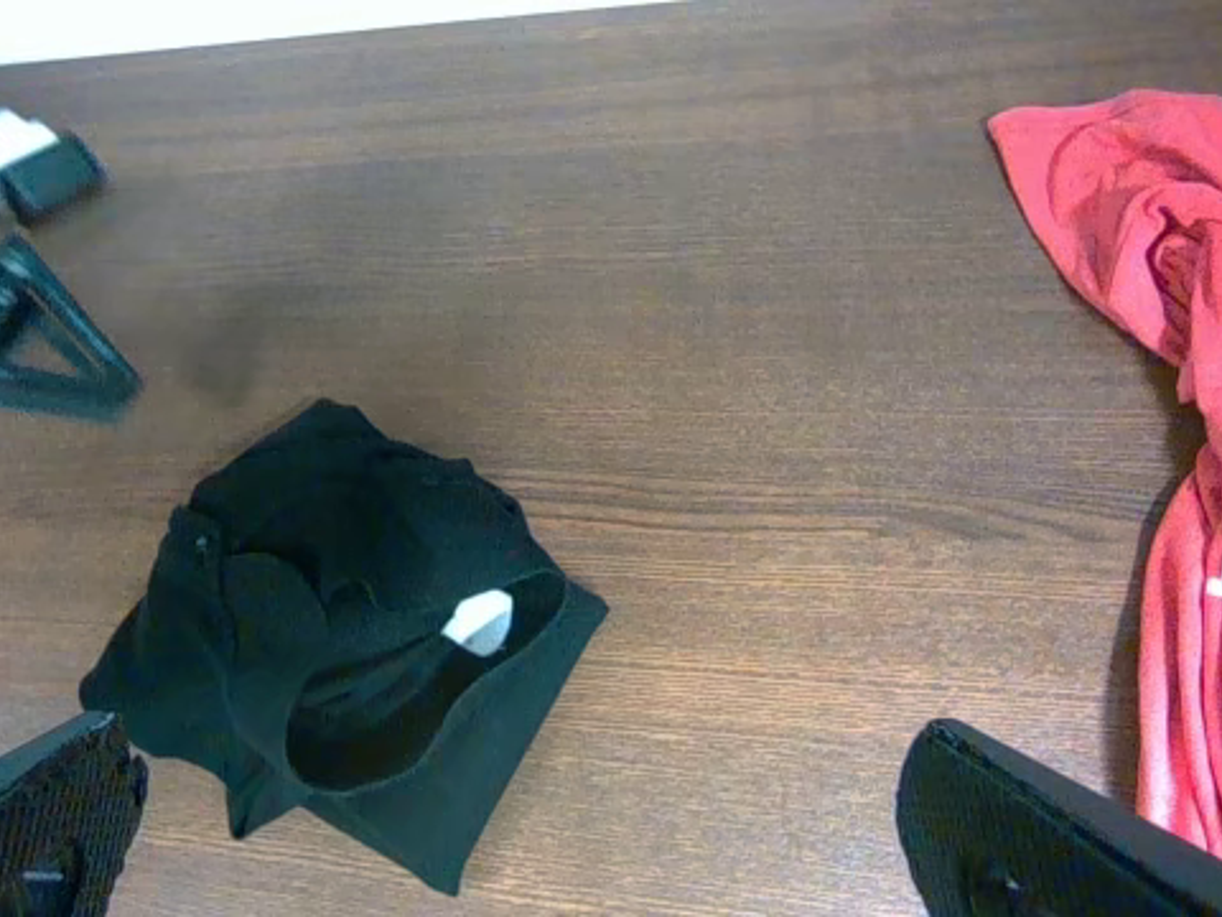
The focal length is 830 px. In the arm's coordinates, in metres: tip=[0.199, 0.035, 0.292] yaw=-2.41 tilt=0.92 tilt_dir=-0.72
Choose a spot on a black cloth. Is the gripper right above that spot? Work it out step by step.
Black cloth: at (283, 676)
Where the gripper would land: (626, 853)
Gap right in the picture ≈ -0.136 m
Gap up in the picture ≈ 0.066 m
Picture right, in the arm's axes = (cos(yaw), sin(yaw)) = (cos(-2.41), sin(-2.41)) = (-0.744, -0.668)
Picture up, in the arm's axes = (-sin(yaw), cos(yaw)) = (0.668, -0.744)
Move = gap right · picture right + gap up · picture up = -0.136 · (-0.744, -0.668) + 0.066 · (0.668, -0.744) = (0.145, 0.042) m
New position = tip + move = (0.199, 0.035) + (0.145, 0.042) = (0.344, 0.077) m
Distance to move = √(0.145² + 0.042²) = 0.151 m
Lined up (within 0.02 m)? 0.151 ≥ 0.02, so no
